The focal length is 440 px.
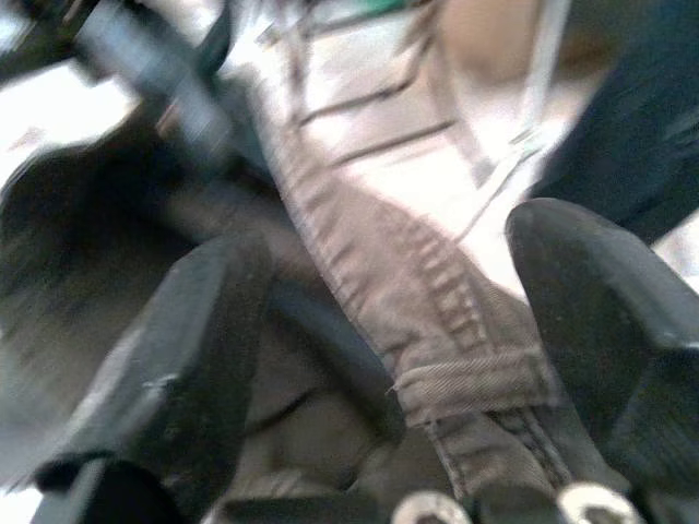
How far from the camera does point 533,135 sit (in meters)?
0.756

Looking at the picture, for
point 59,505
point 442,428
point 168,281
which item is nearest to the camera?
point 59,505

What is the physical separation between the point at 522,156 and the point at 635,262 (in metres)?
0.762

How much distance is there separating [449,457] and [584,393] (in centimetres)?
3.3

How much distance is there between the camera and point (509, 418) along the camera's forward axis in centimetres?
9.7

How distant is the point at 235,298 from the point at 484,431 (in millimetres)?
63

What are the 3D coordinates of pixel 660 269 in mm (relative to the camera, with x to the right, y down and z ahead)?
(48, 2, 67)

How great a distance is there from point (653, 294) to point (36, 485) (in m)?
0.086

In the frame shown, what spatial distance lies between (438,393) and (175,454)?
60 mm

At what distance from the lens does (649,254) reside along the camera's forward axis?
71 mm

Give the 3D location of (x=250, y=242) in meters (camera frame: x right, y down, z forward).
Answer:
(-0.020, -0.003, 0.088)

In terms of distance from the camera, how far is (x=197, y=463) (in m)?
0.066

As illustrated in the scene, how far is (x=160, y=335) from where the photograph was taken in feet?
0.198

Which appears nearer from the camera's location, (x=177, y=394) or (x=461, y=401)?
(x=177, y=394)

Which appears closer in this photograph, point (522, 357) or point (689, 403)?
point (689, 403)

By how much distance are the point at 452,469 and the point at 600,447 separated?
0.031 meters

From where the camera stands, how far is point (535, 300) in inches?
3.59

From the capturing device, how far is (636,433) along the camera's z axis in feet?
0.210

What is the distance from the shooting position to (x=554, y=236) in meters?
0.082

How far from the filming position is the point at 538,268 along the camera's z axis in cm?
8.8

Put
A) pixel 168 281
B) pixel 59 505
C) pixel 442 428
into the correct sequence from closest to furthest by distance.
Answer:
pixel 59 505 < pixel 168 281 < pixel 442 428

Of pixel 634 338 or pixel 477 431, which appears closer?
pixel 634 338

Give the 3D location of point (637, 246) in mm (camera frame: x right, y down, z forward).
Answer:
(48, -2, 72)
